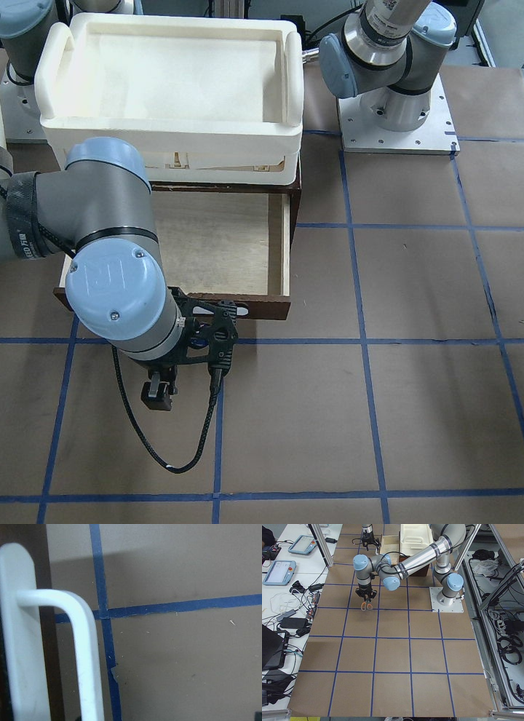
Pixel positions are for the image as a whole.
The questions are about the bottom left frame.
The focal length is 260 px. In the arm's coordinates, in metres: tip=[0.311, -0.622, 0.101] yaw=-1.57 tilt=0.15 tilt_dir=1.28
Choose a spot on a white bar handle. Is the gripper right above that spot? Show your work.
White bar handle: pixel (89, 673)
Spot straight below the gripper: (180, 676)
Error right in the picture: about -0.036 m
Error up in the picture: about 0.038 m
Picture right, in the arm's axes = (cos(yaw), sin(yaw)) = (cos(-1.57), sin(-1.57)) = (0.001, -1.000)
Picture up, in the arm's axes = (-sin(yaw), cos(yaw)) = (1.000, 0.001)
Move = error right * picture right + error up * picture up = -0.036 * (0.001, -1.000) + 0.038 * (1.000, 0.001) = (0.038, 0.036) m
Goal = tip + move = (0.311, -0.622) + (0.038, 0.036) = (0.349, -0.586) m
Length of the move = sqrt(0.038^2 + 0.036^2) = 0.052 m
Lined up (within 0.02 m)? 0.052 >= 0.02, so no
